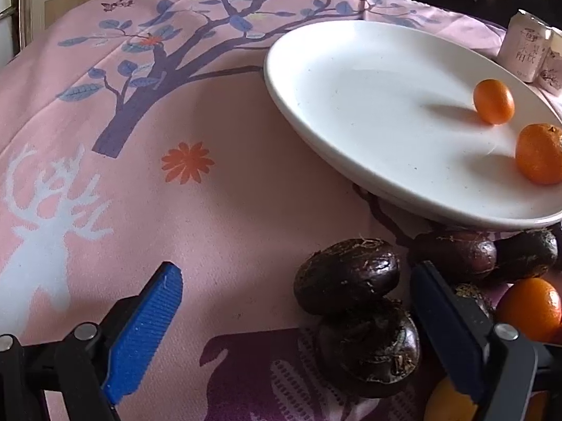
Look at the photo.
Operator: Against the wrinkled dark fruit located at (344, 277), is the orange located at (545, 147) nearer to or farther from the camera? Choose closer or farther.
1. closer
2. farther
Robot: 2
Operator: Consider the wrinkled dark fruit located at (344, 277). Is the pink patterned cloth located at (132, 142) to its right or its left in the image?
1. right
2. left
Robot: 2
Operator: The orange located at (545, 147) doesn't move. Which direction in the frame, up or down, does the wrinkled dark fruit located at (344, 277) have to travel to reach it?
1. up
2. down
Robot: 1
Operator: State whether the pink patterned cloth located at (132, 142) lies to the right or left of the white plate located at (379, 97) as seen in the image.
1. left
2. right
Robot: 1
